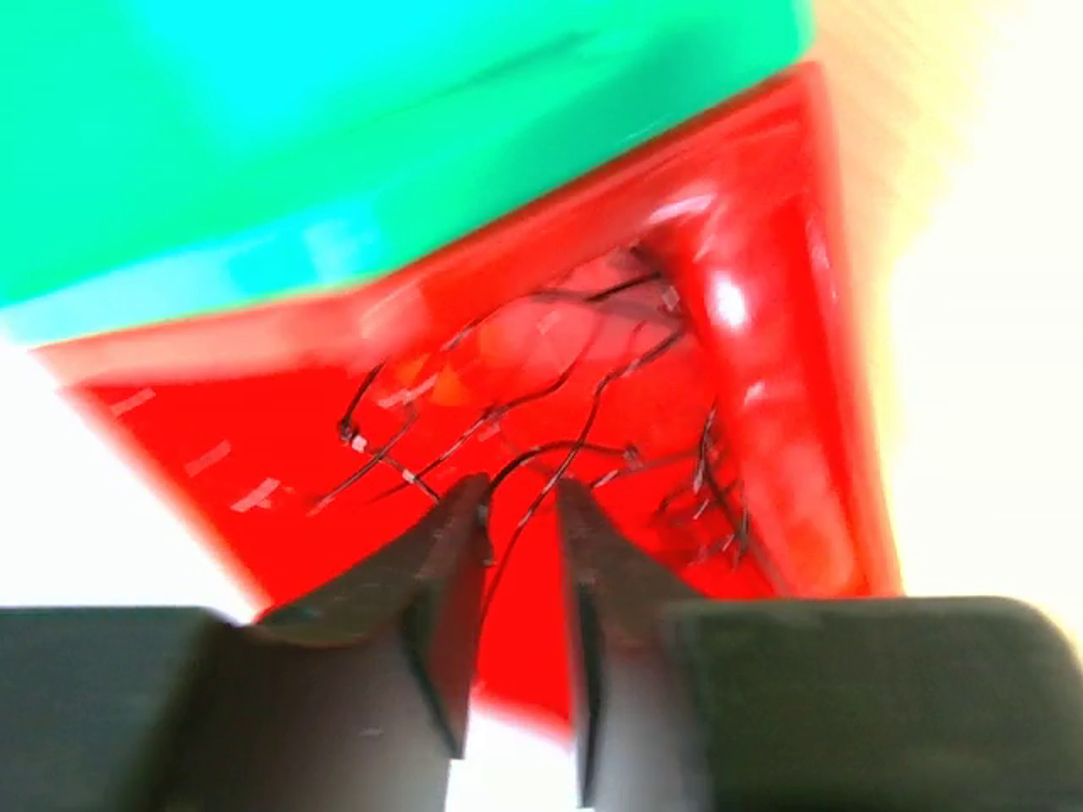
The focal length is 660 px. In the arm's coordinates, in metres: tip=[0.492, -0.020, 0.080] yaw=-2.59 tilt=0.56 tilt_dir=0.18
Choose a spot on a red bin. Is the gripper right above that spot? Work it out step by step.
Red bin: at (203, 423)
Spot straight below the gripper: (618, 371)
Error right in the image ≈ -0.098 m
Error up in the image ≈ -0.012 m
Image right, in the arm's axes = (cos(yaw), sin(yaw)) = (cos(-2.59), sin(-2.59)) = (-0.852, -0.524)
Image up, in the arm's axes = (-sin(yaw), cos(yaw)) = (0.524, -0.852)
Move = error right × image right + error up × image up = -0.098 × (-0.852, -0.524) + (-0.012) × (0.524, -0.852) = (0.077, 0.062) m
New position = tip + move = (0.492, -0.020) + (0.077, 0.062) = (0.569, 0.042) m
Length of the move = √(0.077² + 0.062²) = 0.099 m
Lined up (within 0.02 m)? 0.099 ≥ 0.02, so no
